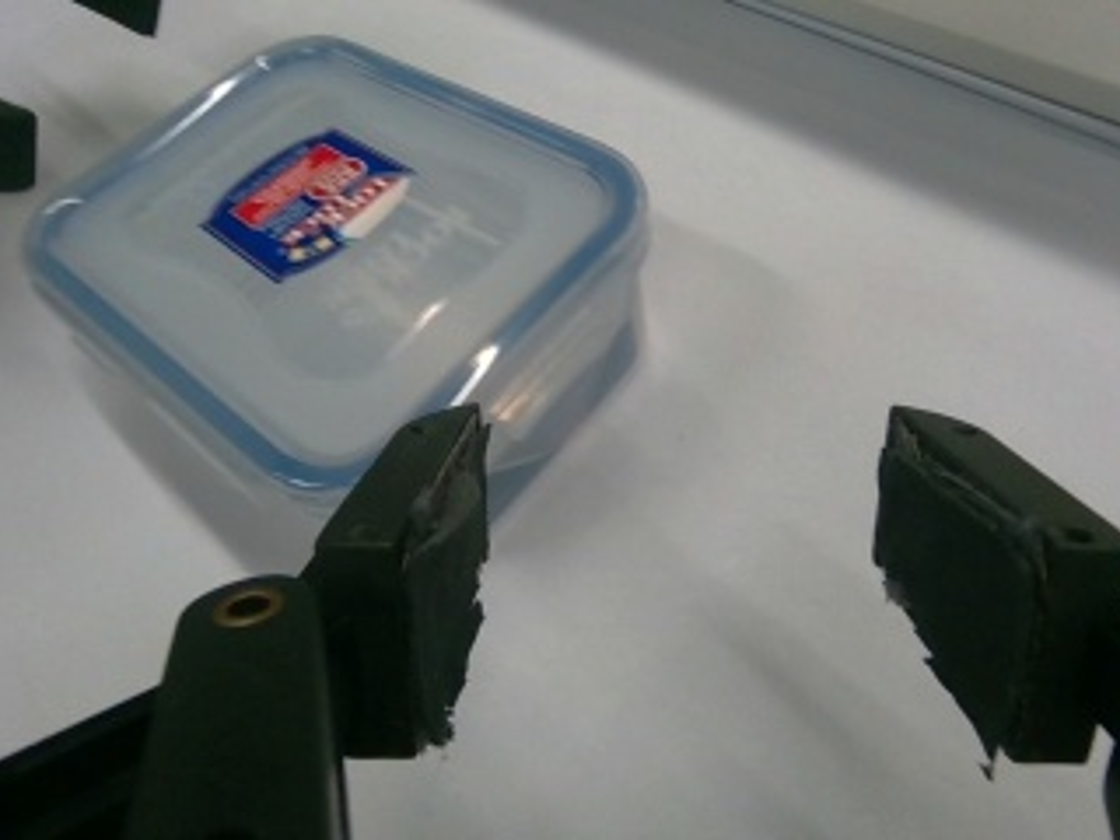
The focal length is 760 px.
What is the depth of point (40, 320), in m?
0.224
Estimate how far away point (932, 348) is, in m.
0.179
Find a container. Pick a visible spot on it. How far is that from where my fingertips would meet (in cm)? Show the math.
Where the fingertips would meet: pixel (678, 463), depth ≈ 11.2 cm
Container: pixel (344, 257), depth ≈ 14.6 cm
Forward = object depth − fingertip depth = 14.6 − 11.2 = 3.4 cm
Right of the fingertips ≈ -6.1 cm
Down from the fingertips ≈ -3.8 cm
Straight-line distance = √(forward² + right² + down²) = √(3.4² + (-6.1)² + (-3.8)²) = 8.0 cm
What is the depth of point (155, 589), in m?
0.173
